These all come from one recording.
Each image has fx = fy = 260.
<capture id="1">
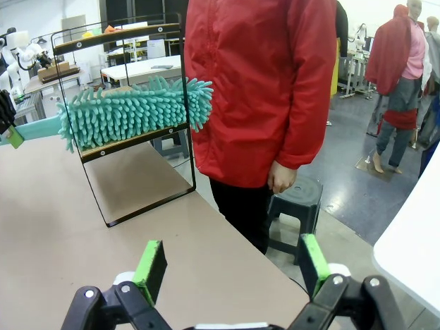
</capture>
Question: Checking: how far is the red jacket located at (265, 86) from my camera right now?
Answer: 0.53 m

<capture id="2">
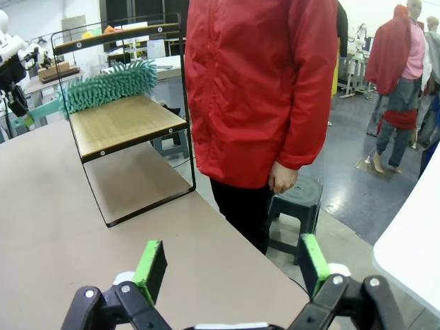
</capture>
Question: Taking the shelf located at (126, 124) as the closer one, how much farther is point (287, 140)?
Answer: 0.08 m

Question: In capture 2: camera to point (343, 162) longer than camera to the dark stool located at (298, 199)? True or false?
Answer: true

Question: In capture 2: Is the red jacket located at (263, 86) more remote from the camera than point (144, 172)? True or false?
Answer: false

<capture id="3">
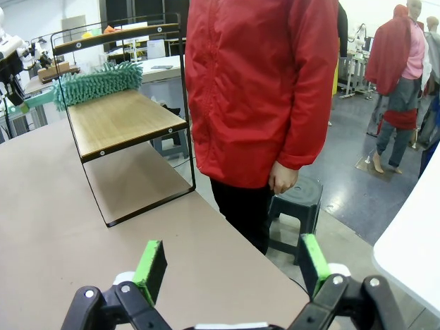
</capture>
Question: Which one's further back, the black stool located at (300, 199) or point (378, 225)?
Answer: point (378, 225)

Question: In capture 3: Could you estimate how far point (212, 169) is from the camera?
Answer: 0.69 m

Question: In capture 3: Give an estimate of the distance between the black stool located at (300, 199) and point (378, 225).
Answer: 0.87 m

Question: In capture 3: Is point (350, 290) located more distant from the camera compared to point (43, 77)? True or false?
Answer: false

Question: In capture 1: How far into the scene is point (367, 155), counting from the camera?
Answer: 2.38 m

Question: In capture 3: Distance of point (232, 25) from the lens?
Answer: 0.48 m

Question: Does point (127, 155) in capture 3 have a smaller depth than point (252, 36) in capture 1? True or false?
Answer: false

